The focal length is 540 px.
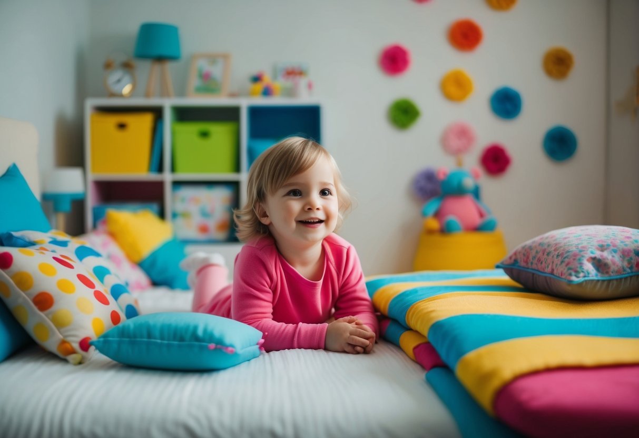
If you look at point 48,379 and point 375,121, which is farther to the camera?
point 375,121

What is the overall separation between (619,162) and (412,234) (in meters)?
1.26

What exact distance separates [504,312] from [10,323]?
40.8 inches

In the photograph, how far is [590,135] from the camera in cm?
330

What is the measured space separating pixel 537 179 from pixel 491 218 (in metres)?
0.54

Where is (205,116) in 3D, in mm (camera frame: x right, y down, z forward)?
(-675, -611, 3232)

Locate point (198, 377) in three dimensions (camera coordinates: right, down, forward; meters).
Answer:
(-0.23, 0.30, 1.02)

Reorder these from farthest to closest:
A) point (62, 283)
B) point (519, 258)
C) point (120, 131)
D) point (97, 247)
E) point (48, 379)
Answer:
point (120, 131) → point (97, 247) → point (519, 258) → point (62, 283) → point (48, 379)

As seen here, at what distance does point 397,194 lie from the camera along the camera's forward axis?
329 cm

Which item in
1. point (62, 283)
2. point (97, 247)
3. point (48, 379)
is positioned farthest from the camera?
point (97, 247)

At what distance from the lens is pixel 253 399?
0.92 metres

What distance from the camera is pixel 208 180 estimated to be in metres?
3.06

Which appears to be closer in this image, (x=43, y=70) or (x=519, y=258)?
(x=519, y=258)

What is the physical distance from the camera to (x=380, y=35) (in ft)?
10.6

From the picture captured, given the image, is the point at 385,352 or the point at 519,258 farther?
the point at 519,258

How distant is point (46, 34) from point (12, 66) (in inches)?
16.7

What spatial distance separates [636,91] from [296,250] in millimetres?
2523

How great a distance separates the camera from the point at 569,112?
3291 mm

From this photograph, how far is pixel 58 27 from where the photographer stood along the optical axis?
9.01 feet

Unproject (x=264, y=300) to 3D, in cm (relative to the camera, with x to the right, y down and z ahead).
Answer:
(-13, 20, 131)

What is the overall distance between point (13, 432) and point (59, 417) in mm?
78

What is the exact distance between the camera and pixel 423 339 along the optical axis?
1.17 metres

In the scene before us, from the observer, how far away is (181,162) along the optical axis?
295 cm
